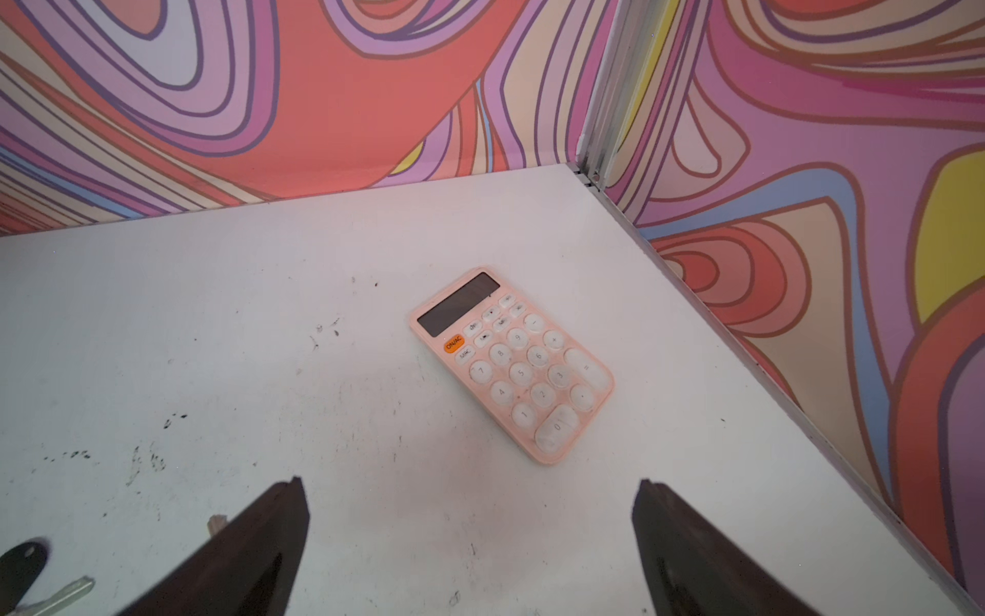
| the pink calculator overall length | 14.6 centimetres |
